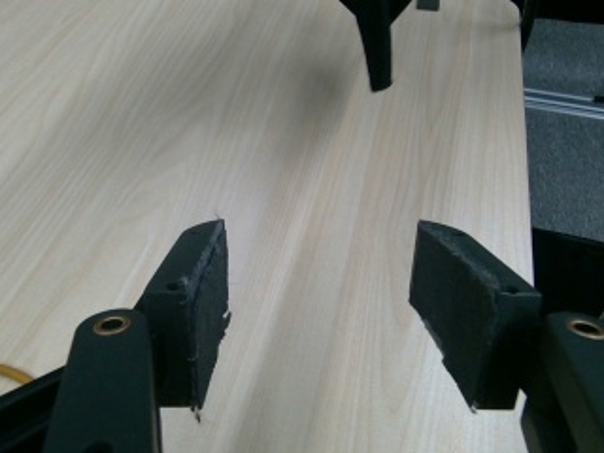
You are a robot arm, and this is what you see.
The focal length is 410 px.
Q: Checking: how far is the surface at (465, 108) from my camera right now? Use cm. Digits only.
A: 32.1
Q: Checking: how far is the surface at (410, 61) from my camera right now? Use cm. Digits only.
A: 35.4
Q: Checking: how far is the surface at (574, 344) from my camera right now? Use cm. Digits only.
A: 6.4
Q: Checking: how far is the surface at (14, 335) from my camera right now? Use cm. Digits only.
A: 22.2
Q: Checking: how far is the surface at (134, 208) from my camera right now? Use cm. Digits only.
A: 26.9
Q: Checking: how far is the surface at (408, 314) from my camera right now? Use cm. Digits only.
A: 23.1
